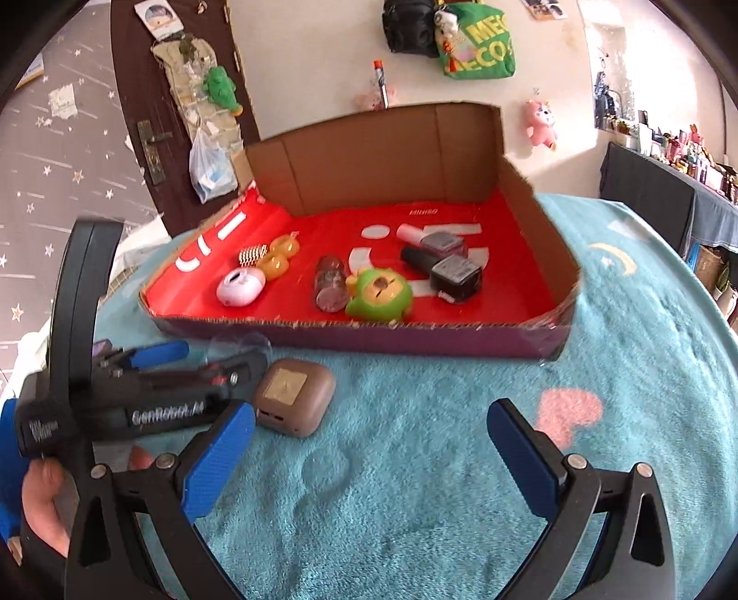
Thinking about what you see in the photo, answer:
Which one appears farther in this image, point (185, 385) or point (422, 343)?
point (422, 343)

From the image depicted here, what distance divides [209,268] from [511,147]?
4.529 ft

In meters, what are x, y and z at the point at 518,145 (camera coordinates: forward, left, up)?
(1.022, -0.711, 0.840)

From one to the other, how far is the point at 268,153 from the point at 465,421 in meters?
0.41

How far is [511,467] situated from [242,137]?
1548mm

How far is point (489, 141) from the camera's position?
27.2cm

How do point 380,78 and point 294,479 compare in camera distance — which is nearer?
point 294,479

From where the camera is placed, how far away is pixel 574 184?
1063mm

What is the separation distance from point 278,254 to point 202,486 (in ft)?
0.85

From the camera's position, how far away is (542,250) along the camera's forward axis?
0.17 metres

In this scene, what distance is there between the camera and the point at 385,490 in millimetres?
125

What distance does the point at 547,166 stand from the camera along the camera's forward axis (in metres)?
1.05

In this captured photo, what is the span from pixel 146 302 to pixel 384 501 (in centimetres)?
27.7

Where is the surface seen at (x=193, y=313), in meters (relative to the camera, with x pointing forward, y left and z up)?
(0.255, 0.184, 0.008)

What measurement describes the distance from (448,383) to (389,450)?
2.12 inches

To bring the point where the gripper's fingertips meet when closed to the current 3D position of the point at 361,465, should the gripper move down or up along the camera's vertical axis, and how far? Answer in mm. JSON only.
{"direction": "down", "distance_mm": 40}

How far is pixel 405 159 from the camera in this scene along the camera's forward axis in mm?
318

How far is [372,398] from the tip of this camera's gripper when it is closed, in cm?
3.9

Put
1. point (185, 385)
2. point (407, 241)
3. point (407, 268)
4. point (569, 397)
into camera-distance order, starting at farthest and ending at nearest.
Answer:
point (407, 241)
point (407, 268)
point (569, 397)
point (185, 385)

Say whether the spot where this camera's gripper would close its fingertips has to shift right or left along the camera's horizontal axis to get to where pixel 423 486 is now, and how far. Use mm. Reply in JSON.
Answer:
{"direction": "right", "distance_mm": 26}

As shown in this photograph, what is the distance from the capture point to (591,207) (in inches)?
12.38

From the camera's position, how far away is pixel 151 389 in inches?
3.87

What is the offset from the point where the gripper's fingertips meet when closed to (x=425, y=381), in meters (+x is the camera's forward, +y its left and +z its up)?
(0.039, -0.033, -0.001)

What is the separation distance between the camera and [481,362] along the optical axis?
0.17m

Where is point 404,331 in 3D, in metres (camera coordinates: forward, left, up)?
(0.151, -0.018, -0.005)

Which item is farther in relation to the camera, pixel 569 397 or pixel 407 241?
pixel 407 241

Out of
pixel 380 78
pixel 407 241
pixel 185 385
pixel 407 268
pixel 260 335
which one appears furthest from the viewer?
pixel 380 78
